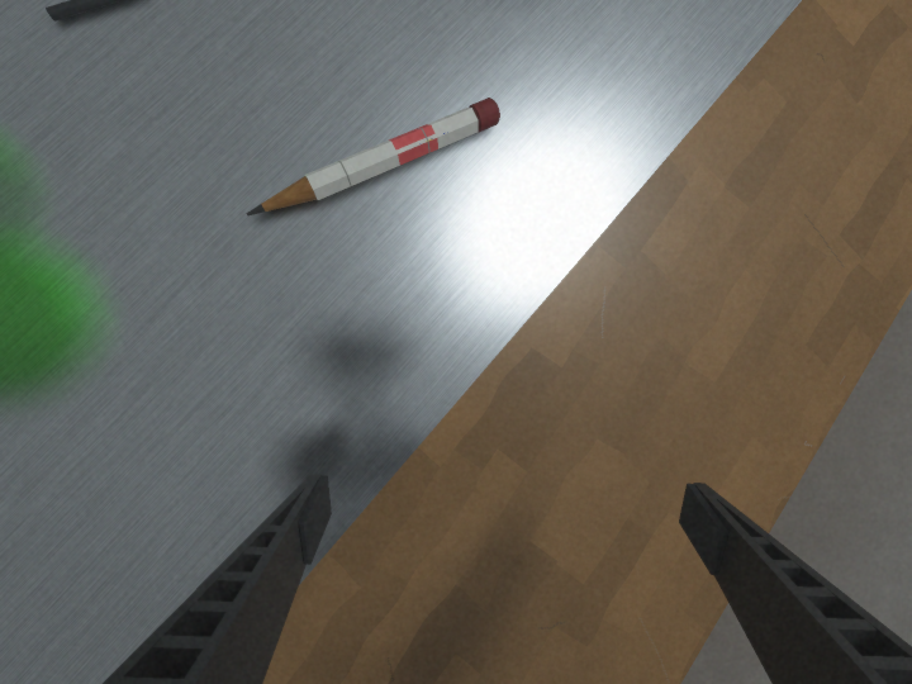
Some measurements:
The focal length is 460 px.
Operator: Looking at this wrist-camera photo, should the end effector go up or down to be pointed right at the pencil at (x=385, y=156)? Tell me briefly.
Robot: Looks like up.
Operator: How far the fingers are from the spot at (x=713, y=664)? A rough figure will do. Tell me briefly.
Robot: 265 millimeters, roughly.
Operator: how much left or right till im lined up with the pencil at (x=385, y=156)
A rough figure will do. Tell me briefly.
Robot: Something like 36 millimeters left.
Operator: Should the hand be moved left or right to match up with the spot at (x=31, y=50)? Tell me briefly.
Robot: My answer: left.
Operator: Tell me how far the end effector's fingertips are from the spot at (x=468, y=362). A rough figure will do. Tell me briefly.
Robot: About 57 millimeters straight-line.
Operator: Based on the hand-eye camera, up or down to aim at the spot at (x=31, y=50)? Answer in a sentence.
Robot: That's a move up.
